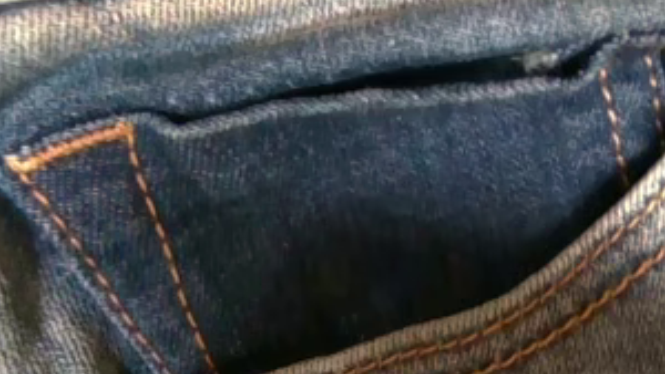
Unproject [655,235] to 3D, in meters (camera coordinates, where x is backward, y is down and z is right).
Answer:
(-0.084, 0.006, 0.040)

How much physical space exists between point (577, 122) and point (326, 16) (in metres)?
0.032

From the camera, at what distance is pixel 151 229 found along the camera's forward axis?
0.303ft

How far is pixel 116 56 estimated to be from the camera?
8.8 centimetres

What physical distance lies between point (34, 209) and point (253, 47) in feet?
0.105

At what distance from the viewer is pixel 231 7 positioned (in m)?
0.085

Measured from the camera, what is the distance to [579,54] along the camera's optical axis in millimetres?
83

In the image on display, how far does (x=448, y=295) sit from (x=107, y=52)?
49mm

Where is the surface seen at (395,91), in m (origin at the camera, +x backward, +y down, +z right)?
(-0.086, -0.011, 0.008)

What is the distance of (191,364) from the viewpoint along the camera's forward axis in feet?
0.313

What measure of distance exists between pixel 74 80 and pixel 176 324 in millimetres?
31

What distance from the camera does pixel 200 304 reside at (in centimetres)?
9.4

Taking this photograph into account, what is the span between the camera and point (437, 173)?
0.286 ft

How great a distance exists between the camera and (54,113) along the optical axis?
0.292 feet

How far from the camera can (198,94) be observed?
0.088 metres

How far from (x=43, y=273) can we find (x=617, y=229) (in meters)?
0.070

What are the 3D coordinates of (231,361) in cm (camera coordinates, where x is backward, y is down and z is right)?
(-9.5, 2.2, -1.2)
